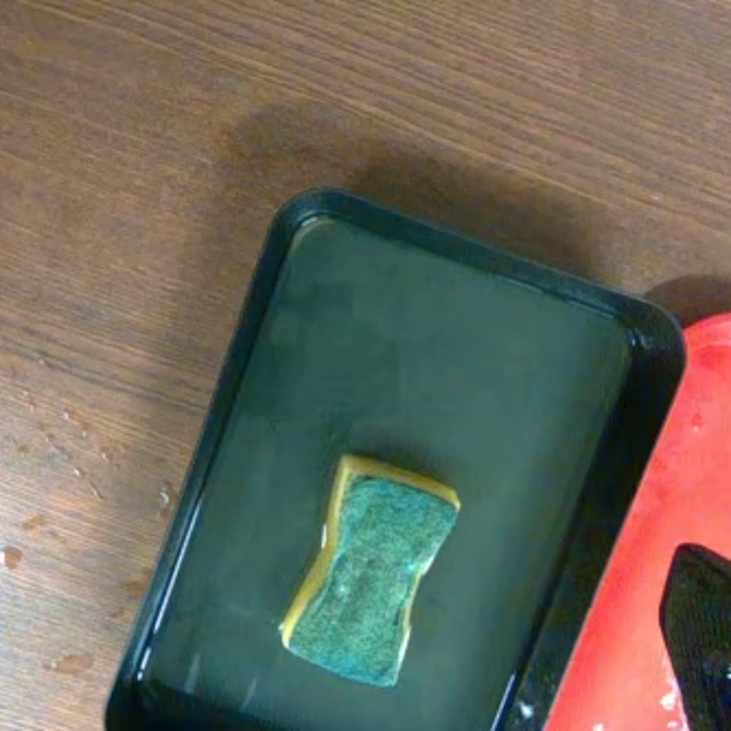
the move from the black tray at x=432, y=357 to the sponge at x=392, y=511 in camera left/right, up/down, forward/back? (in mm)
Left 21 mm, down 69 mm, back 21 mm
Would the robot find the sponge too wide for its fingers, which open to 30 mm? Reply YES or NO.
YES
